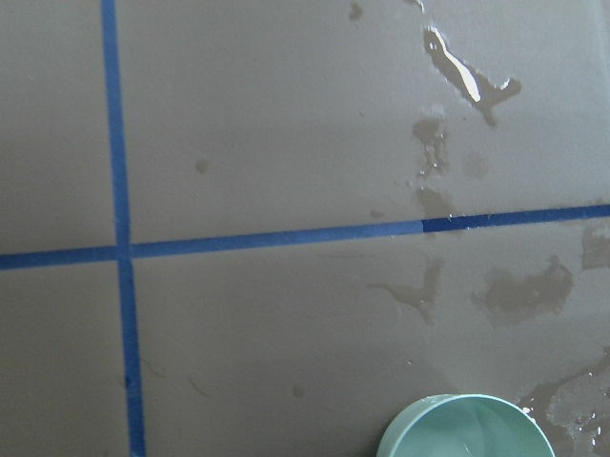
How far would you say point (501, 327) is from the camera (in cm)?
32.9

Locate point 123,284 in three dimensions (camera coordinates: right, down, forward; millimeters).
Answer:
(-118, 35, 288)

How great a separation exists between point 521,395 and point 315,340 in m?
0.16

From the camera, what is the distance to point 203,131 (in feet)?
1.01

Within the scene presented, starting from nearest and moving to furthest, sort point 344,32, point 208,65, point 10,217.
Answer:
point 10,217, point 208,65, point 344,32

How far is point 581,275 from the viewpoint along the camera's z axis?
345mm

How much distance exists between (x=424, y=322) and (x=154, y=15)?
0.953 feet

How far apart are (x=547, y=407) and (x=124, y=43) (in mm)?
402

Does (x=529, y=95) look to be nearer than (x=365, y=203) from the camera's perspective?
No

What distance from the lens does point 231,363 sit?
29.4 centimetres

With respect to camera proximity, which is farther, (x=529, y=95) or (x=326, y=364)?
(x=529, y=95)

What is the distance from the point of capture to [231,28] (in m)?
0.32

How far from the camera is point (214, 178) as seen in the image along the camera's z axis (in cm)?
30.6

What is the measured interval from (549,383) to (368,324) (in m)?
0.15

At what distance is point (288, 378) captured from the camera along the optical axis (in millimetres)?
299

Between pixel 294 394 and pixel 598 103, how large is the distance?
13.35 inches

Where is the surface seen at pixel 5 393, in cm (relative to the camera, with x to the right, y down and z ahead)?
(-18.3, 9.9, 26.9)

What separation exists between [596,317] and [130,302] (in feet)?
1.13

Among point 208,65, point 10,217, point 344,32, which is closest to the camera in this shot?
point 10,217

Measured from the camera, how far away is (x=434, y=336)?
32.0 centimetres

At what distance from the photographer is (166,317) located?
290 mm

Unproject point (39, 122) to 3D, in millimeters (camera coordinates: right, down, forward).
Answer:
(-175, -72, 290)
